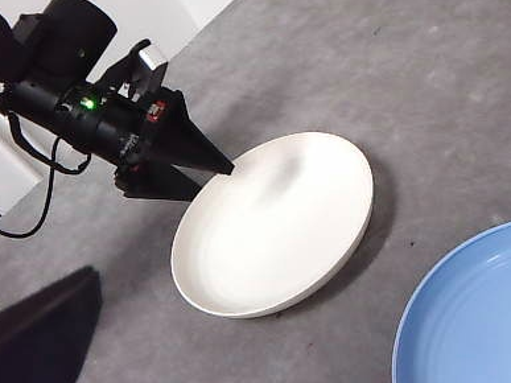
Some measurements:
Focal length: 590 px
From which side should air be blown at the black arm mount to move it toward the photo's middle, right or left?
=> Left
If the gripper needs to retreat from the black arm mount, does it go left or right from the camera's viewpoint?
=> Right
